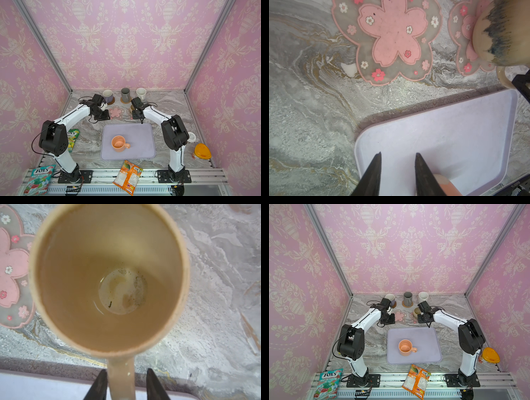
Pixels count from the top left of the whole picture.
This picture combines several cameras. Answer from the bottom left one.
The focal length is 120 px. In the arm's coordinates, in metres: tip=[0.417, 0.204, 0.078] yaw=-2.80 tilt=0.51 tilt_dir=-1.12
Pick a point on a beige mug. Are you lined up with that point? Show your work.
Beige mug: pixel (109, 277)
Spot straight below the gripper: (124, 375)
Offset right in the picture ≈ -0.019 m
Offset up in the picture ≈ 0.084 m
Picture right, in the arm's axes = (cos(yaw), sin(yaw)) = (cos(-2.80), sin(-2.80)) = (-0.942, -0.335)
Picture up, in the arm's axes = (-sin(yaw), cos(yaw)) = (0.335, -0.942)
Move = offset right × picture right + offset up × picture up = -0.019 × (-0.942, -0.335) + 0.084 × (0.335, -0.942) = (0.046, -0.073) m
Goal = tip + move = (0.417, 0.204) + (0.046, -0.073) = (0.463, 0.131) m
Length of the move = √(0.046² + (-0.073)²) = 0.086 m
Lined up (within 0.02 m)? 0.086 ≥ 0.02, so no
